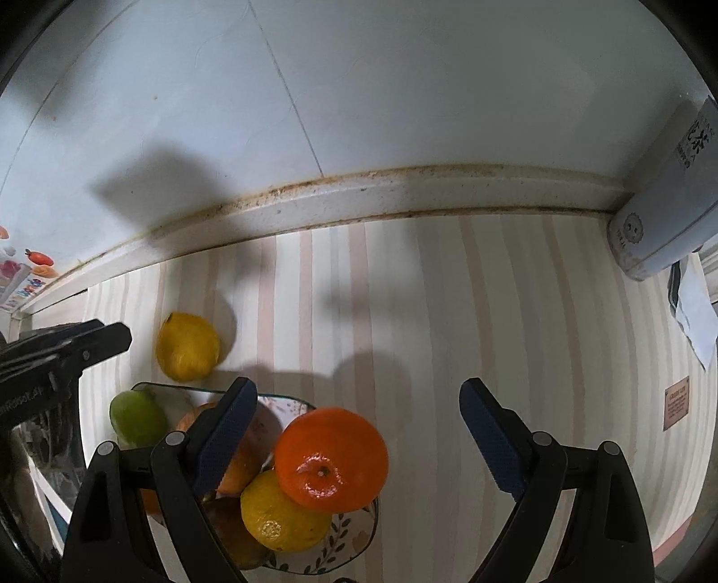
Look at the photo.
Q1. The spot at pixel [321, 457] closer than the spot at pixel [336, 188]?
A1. yes

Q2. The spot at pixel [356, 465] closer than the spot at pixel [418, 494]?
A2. yes

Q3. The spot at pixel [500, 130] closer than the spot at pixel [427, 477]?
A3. yes

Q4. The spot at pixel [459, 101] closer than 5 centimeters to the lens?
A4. no

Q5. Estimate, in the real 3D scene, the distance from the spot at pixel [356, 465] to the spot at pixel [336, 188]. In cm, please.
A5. approximately 18.5 centimeters

